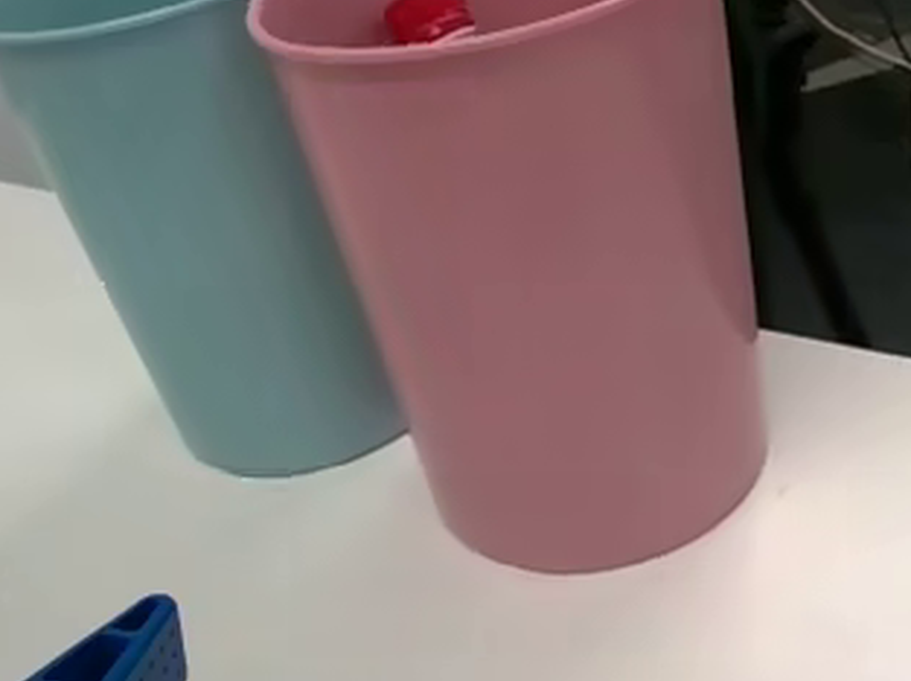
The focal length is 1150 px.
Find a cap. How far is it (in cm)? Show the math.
Location: (432, 10)
Edges: (384, 25), (463, 6)
Apparent size = sqrt((463 - 384)**2 + (25 - 6)**2) = 81 px
True size ~ 3.3 cm
Distance = focal length * true size / apparent size = 1150 * 3.3 / 81 = 46.9 cm
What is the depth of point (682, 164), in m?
0.369
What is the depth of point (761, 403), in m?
0.467
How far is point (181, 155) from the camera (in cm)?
43.5
